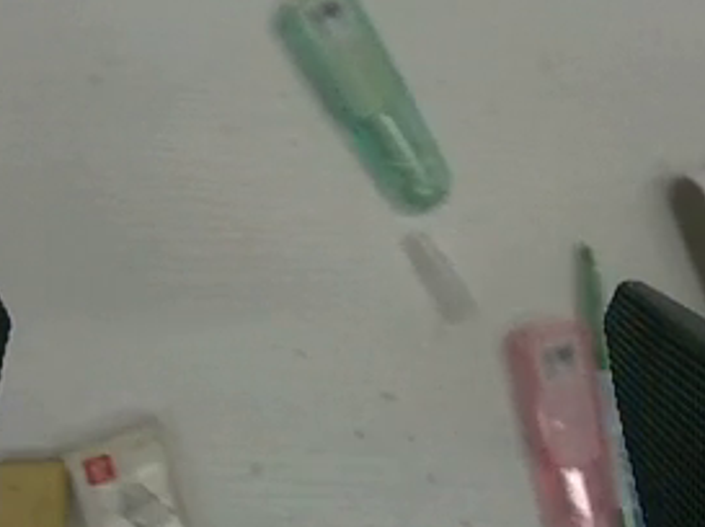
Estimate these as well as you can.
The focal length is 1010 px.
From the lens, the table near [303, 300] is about 34.1 cm away.
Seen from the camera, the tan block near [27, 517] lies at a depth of 30.6 cm.
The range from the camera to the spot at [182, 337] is 33.1 cm.
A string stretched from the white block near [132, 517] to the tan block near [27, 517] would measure 3.1 cm.
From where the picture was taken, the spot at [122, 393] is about 32.6 cm away.
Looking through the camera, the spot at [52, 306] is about 32.2 cm away.
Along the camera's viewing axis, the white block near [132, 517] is 31.0 cm out.
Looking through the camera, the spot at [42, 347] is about 32.0 cm away.
